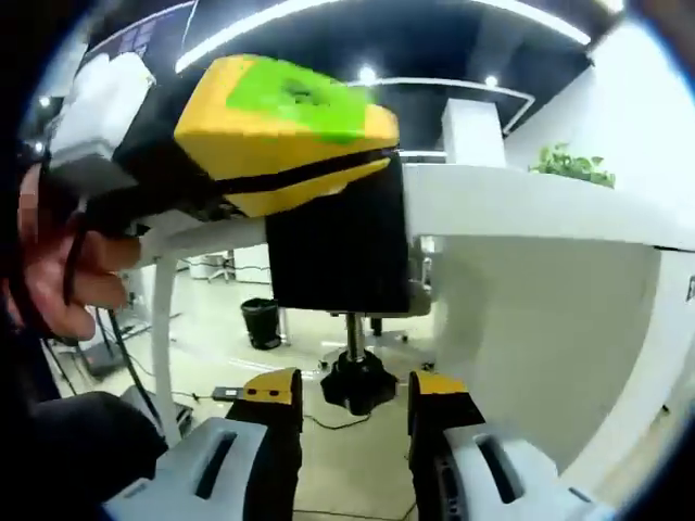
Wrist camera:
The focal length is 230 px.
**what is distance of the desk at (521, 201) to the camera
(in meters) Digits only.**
0.062

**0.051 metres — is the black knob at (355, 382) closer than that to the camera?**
no

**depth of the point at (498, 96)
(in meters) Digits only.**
2.242

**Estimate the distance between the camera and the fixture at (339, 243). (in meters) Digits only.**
0.070

